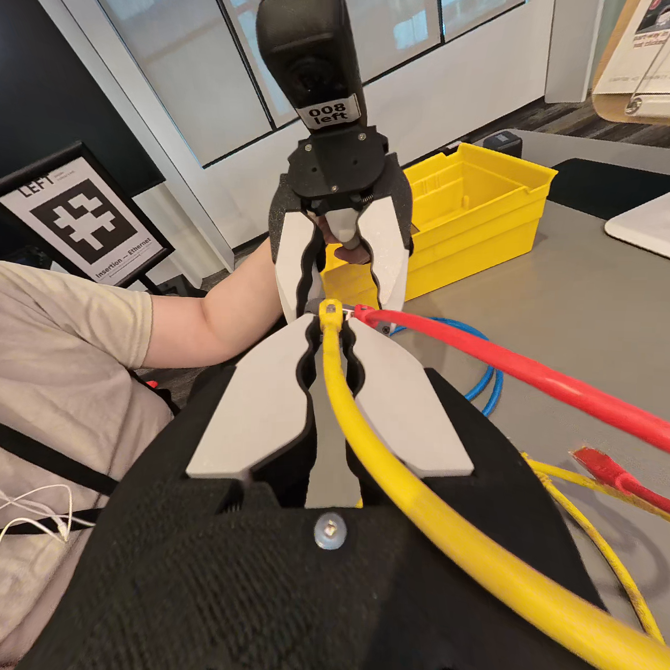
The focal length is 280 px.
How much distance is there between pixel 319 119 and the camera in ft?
0.632

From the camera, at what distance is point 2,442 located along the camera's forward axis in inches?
9.44

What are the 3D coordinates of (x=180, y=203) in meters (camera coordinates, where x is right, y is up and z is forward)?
(-1.207, 1.032, 2.203)

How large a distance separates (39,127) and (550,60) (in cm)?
371.4

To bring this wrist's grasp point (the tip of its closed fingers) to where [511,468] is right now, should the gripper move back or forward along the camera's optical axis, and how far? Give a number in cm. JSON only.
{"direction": "back", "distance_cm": 8.1}

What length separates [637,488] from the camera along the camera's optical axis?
5.16 inches

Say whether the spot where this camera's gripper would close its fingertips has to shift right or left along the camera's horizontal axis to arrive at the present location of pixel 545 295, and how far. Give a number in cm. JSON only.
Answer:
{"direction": "right", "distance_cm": 24.6}

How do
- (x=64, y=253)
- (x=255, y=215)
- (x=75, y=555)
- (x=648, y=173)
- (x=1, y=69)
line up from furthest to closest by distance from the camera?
(x=255, y=215), (x=1, y=69), (x=64, y=253), (x=648, y=173), (x=75, y=555)

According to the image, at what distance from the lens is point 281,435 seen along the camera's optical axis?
72mm

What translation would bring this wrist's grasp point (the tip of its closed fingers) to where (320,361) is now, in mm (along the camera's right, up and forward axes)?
(-18, -43, 239)

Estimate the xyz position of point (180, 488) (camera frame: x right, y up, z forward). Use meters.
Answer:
(-0.033, -0.033, 0.061)

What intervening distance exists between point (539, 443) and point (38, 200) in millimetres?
1023

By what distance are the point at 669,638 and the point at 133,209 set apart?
1.102 metres

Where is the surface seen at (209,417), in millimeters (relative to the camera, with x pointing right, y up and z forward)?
(-35, -23, 77)

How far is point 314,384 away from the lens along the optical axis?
364 mm

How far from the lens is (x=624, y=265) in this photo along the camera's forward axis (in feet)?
1.037

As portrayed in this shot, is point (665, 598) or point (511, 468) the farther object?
point (665, 598)

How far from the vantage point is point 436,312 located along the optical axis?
37.0cm

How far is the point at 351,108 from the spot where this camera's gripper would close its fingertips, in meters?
0.147

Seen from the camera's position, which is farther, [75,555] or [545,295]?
[545,295]

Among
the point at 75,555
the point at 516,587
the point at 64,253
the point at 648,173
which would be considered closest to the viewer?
the point at 516,587

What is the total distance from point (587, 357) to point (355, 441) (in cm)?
30.3

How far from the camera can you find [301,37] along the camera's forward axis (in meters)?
0.128

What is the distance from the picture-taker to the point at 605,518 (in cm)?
19.0

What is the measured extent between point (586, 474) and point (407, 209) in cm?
22.9

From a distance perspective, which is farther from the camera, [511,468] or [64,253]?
[64,253]

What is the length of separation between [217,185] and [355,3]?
1.697 metres
